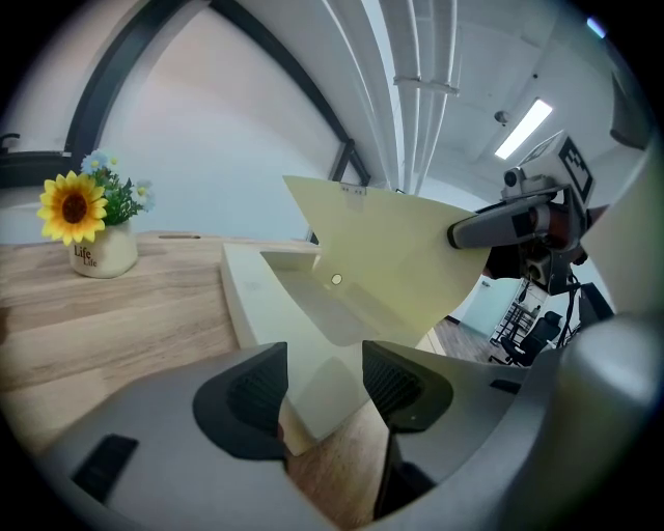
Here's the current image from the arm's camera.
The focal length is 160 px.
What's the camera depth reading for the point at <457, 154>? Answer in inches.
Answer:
~87.6 in
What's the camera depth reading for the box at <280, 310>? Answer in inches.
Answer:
~5.2 in
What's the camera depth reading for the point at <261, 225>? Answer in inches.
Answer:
~39.9 in
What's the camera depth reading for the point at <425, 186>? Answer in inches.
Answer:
~103.3 in
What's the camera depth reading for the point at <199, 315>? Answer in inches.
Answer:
~6.4 in
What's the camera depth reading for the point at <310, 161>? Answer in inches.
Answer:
~43.5 in
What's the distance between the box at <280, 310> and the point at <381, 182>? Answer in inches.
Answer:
~95.3 in
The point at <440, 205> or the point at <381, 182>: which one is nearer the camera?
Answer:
the point at <440, 205>
